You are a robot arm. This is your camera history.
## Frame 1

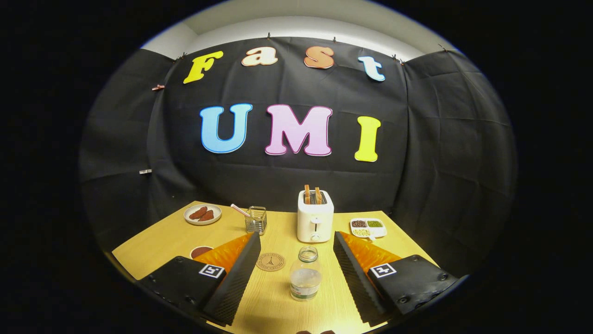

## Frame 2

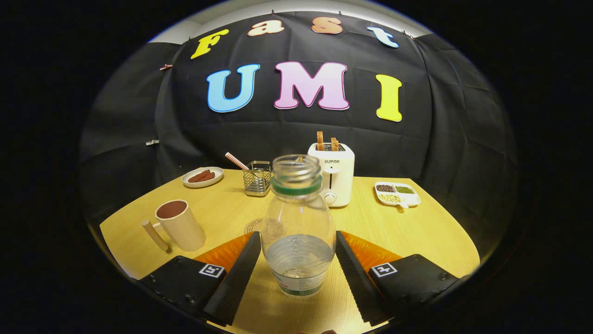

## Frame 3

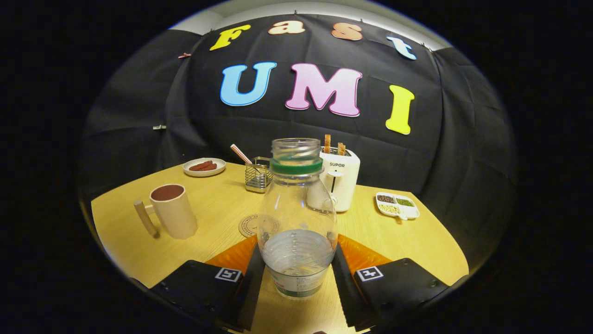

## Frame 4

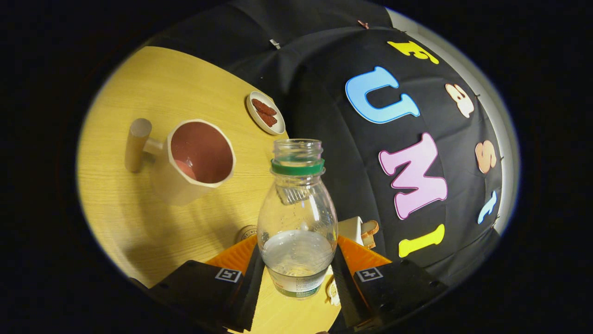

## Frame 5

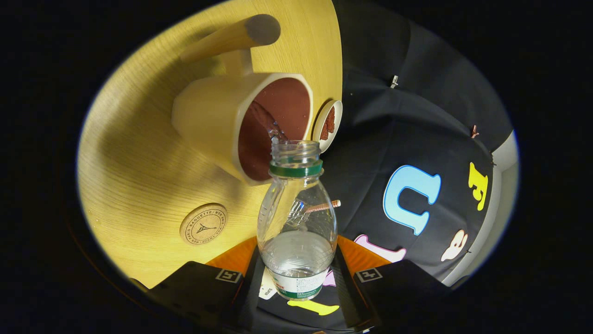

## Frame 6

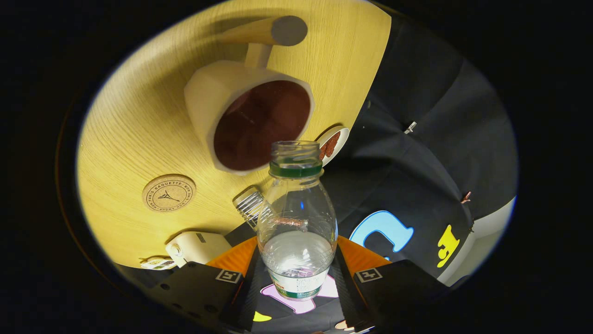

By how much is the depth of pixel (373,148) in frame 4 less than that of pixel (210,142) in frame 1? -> 17.7 centimetres
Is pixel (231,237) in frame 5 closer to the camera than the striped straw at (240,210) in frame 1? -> Yes
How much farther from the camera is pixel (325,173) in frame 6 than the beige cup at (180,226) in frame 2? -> 51.3 centimetres
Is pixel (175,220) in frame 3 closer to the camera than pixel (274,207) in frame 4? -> No
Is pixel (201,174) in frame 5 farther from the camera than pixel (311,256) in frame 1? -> No
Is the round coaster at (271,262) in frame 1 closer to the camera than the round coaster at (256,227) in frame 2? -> No
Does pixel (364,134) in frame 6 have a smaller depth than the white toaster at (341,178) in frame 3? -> No
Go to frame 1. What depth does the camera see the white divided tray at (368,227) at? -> 57.9 centimetres
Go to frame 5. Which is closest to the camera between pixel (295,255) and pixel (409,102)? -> Pixel (295,255)
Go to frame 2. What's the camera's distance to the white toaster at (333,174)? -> 37.0 centimetres
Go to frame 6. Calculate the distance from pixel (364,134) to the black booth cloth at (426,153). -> 47.8 centimetres
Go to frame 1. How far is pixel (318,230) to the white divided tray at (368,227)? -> 25.6 centimetres
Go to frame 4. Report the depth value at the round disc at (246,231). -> 25.5 centimetres
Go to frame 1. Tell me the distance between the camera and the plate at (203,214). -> 60.0 centimetres
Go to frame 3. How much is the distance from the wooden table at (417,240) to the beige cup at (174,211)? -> 53.1 centimetres
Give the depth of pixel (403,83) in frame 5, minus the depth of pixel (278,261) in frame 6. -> 51.0 centimetres
